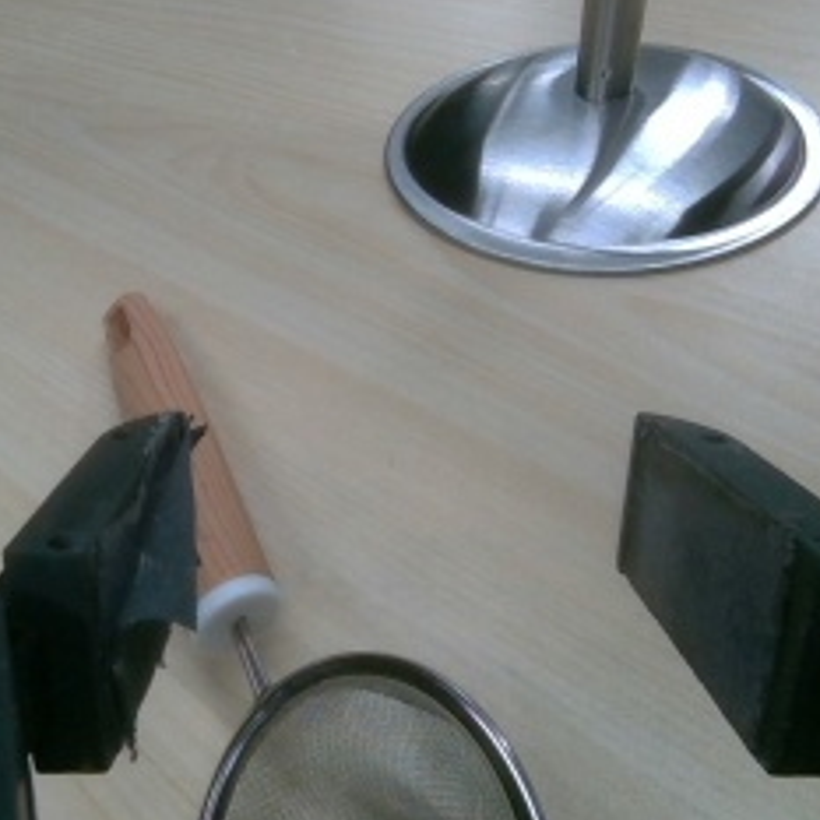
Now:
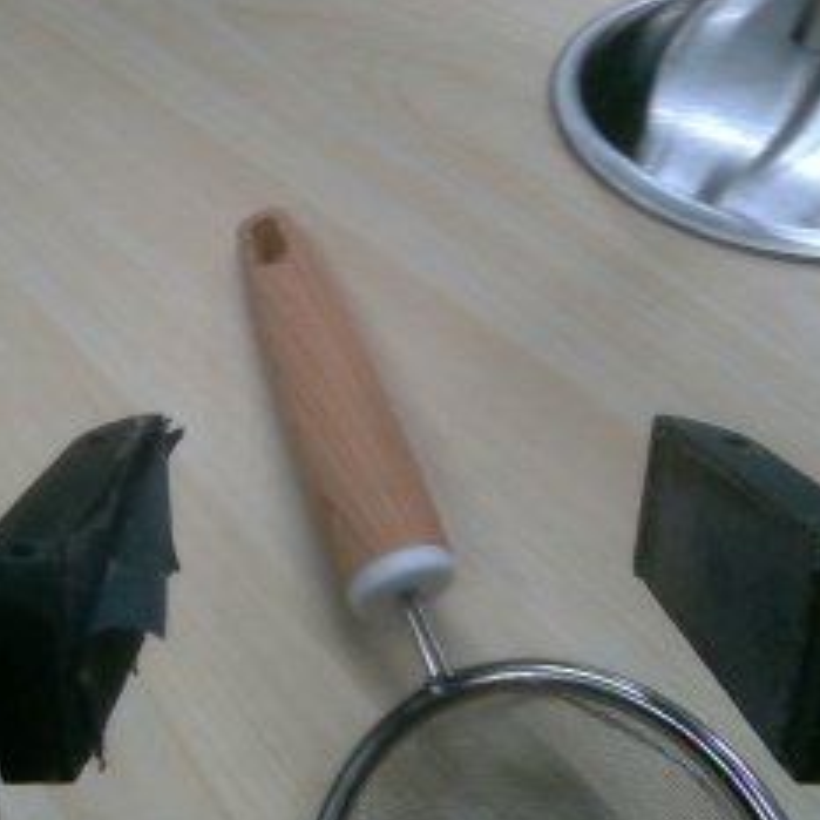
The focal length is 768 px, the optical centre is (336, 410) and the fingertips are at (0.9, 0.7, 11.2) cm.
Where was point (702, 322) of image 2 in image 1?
[532, 338]
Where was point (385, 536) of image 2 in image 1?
[225, 565]
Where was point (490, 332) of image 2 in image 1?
[344, 375]
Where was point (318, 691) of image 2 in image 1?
[176, 727]
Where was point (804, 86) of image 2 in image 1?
[601, 130]
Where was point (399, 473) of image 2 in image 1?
[232, 515]
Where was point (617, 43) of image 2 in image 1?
[440, 115]
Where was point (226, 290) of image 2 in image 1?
[105, 374]
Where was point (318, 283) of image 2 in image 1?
[174, 355]
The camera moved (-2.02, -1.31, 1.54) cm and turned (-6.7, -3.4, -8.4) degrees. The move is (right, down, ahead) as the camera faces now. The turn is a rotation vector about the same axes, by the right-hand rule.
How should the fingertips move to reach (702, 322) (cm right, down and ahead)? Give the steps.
Match in image 1: (532, 338)
Lens distortion: small
With the camera's turn undone = (532, 338) rotated by (6.7, 3.4, 8.4) degrees = (600, 278)
Disparity in x = 600 − 702 = -102 px
Pixels from centre = 600 − 336 = 264 px
Depth = (focal length × move right − pixels from centre × move ahead) / disparity = (768 × (-2.02) − 264 × 1.54) / (-102) = (-1551.36 − 406.56) / (-102) = -1957.92 / (-102) = 19.2 cm
Right of the camera = (x − centre x) × depth / focal length = (702 − 336) × 19.2 / 768 = 9.2 cm
Down from the camera = (y − centre y) × depth / focal length = (322 − 410) × 19.2 / 768 = -2.2 cm
From the fingertips = (right, down, depth) − fingertips = (9.2, -2.2, 19.2) − (0.9, 0.7, 11.2) = (8.3, -2.9, 8.0) cm
Between the fingers? no
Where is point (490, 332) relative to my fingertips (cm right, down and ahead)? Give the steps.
Match in image 1: (344, 375)
Lens distortion: small
With the camera's turn undone = (344, 375) rotated by (6.7, 3.4, 8.4) degrees = (402, 289)
Disparity in x = 402 − 490 = -88 px
Pixels from centre = 402 − 336 = 66 px
Depth = (focal length × move right − pixels from centre × move ahead) / disparity = (768 × (-2.02) − 66 × 1.54) / (-88) = (-1551.36 − 101.64) / (-88) = -1653 / (-88) = 18.8 cm
Right of the camera = (x − centre x) × depth / focal length = (490 − 336) × 18.8 / 768 = 3.8 cm
Down from the camera = (y − centre y) × depth / focal length = (332 − 410) × 18.8 / 768 = -1.9 cm
From the fingertips = (right, down, depth) − fingertips = (3.8, -1.9, 18.8) − (0.9, 0.7, 11.2) = (2.9, -2.6, 7.6) cm
Between the fingers? no
